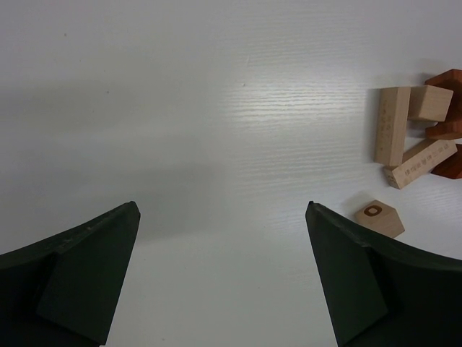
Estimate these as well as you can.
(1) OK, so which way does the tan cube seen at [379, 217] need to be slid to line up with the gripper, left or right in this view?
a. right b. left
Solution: b
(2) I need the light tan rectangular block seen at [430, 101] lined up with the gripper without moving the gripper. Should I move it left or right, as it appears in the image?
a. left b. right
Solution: a
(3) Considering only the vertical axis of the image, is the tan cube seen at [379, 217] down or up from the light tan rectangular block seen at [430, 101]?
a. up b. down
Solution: b
